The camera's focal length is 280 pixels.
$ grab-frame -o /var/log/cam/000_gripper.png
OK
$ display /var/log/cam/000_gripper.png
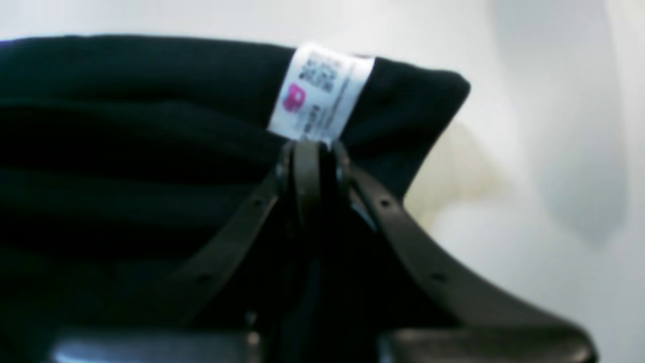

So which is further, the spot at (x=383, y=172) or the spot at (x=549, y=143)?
The spot at (x=549, y=143).
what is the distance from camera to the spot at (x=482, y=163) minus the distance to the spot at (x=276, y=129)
29 millimeters.
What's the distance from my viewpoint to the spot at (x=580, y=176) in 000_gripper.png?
156 millimeters.
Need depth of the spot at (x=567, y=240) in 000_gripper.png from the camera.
143 millimeters.
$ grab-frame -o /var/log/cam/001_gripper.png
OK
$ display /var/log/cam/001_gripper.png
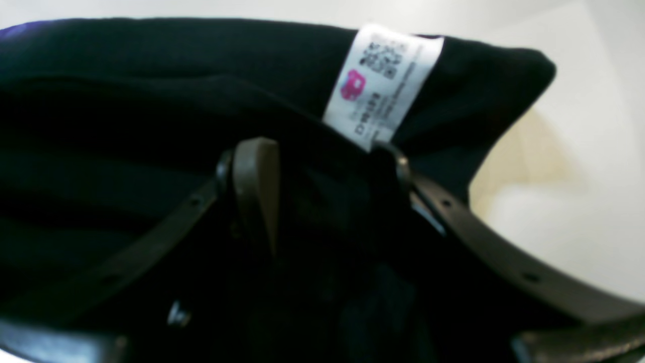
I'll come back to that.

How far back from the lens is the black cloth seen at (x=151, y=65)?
110 millimeters.
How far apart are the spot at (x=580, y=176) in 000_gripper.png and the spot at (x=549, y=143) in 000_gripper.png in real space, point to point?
24 millimeters.
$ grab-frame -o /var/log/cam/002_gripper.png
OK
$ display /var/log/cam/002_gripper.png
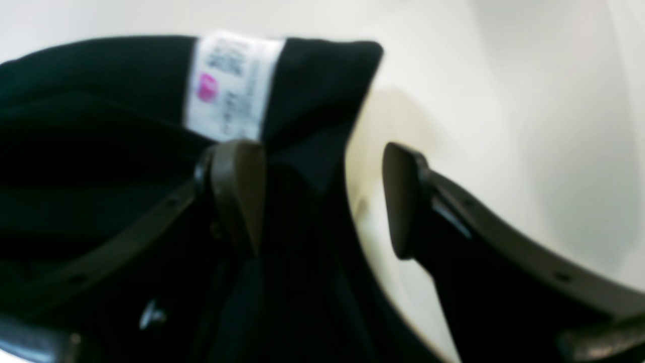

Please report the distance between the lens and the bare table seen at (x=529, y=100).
153 millimeters.
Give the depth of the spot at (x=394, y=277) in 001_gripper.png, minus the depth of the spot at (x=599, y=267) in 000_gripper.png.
-42 millimeters.
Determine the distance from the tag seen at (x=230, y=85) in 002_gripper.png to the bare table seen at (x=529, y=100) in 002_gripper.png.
159 millimeters.
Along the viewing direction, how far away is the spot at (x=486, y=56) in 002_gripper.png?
161 millimeters.
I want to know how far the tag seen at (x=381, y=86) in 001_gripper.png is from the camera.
101 millimeters.
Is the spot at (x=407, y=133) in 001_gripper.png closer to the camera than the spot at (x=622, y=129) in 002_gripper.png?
Yes.
